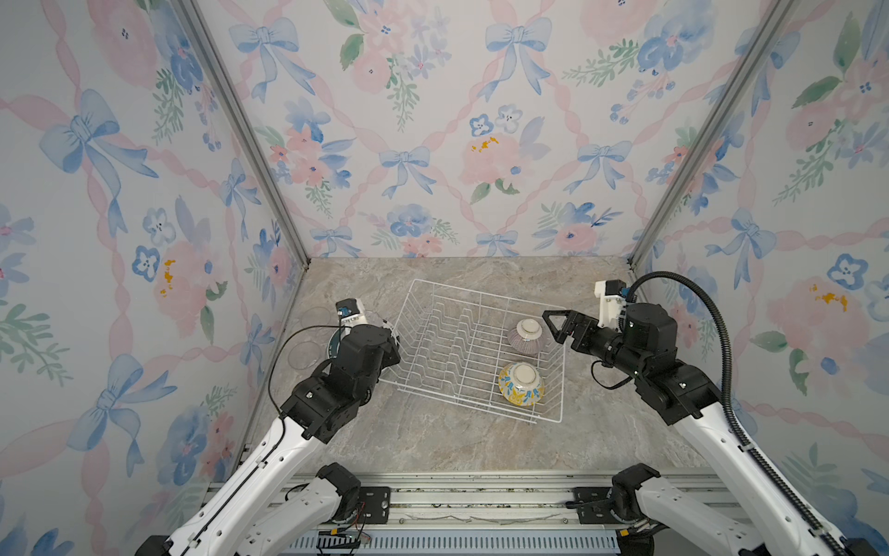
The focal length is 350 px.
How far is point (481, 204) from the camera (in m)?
1.089
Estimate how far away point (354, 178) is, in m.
1.019
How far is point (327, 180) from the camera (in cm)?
102.6
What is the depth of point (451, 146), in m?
0.947
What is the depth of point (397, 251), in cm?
123.4
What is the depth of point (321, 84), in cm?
82.4
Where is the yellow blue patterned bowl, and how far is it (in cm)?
(521, 383), 85.5 cm
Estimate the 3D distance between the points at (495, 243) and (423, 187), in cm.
32.7
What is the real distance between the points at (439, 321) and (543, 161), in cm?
54.8
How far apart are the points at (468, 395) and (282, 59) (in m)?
0.917
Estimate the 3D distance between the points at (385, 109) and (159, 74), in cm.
44.4
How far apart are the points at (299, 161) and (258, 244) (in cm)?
26.4
